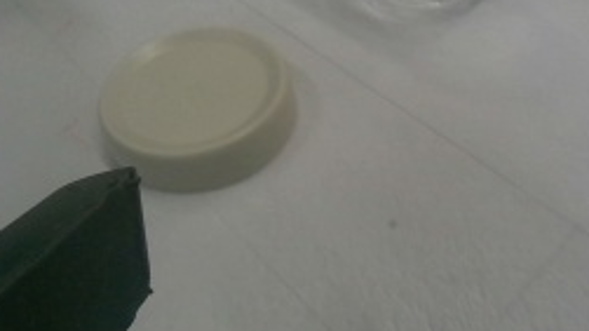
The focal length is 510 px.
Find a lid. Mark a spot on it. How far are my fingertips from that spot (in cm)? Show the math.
Where the fingertips would meet: at (391, 184), depth ≈ 11.2 cm
Lid: at (198, 109), depth ≈ 21.1 cm
Ahead = object depth - fingertip depth = 21.1 - 11.2 = 9.9 cm
Right of the fingertips ≈ -7.2 cm
Down from the fingertips ≈ -2.5 cm
Distance = √(ahead² + right² + down²) = √(9.9² + (-7.2)² + (-2.5)²) = 12.5 cm
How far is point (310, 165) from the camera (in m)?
0.21
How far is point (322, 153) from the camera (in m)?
0.22
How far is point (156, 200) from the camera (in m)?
0.20
